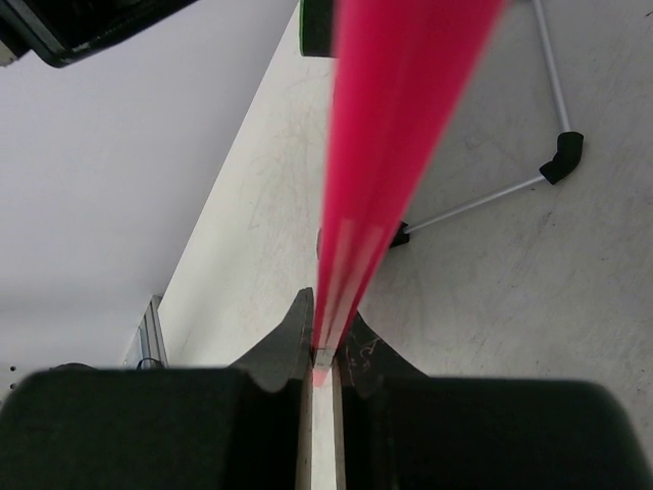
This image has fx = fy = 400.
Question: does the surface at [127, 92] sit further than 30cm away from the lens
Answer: Yes.

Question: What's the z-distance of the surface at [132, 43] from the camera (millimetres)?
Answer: 630mm.

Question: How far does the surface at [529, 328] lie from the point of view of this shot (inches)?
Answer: 7.2in.

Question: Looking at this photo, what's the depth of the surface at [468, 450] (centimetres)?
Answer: 3.1cm.

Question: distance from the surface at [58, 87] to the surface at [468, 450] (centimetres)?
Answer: 76.3cm.

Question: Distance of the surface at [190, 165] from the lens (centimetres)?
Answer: 73.0cm.

